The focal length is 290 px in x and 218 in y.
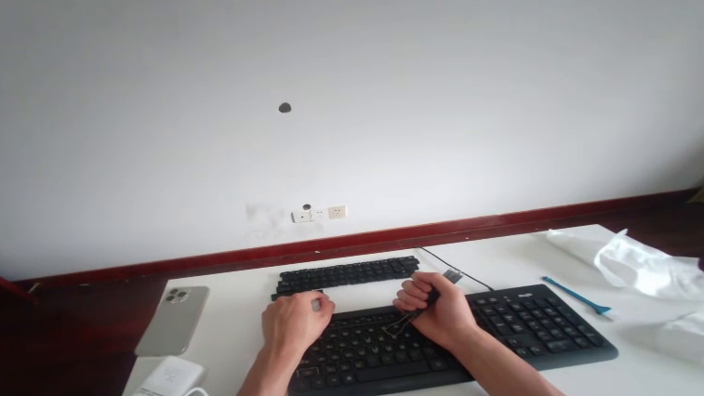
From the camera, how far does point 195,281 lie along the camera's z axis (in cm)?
49.8

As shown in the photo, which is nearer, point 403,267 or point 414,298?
point 414,298

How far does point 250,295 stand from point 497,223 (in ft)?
4.893

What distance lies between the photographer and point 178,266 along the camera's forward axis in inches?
58.94

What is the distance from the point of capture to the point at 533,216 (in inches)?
64.32

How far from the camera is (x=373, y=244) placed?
5.060 ft

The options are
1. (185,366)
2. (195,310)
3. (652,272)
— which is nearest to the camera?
(185,366)

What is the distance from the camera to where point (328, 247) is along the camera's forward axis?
1553 millimetres

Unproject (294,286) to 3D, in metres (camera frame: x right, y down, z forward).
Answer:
(-0.103, 0.211, 0.483)

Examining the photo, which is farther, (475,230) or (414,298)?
(475,230)

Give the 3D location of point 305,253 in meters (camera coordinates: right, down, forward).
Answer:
(-0.261, 0.415, 1.554)

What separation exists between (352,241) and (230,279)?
3.471 ft

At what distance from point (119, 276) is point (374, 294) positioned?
5.859ft

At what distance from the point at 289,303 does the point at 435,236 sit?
131.5cm

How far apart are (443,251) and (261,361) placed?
1.389 feet

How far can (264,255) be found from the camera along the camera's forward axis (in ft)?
5.044

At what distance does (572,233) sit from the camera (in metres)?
0.623

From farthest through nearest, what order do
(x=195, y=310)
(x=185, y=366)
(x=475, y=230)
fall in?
(x=475, y=230)
(x=195, y=310)
(x=185, y=366)

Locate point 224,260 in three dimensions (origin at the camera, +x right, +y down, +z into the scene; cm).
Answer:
(-71.3, 45.8, 147.8)

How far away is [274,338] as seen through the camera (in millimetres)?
329

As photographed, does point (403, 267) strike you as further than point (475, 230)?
No

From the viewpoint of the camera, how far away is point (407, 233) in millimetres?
1546

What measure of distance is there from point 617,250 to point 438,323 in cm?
40.4
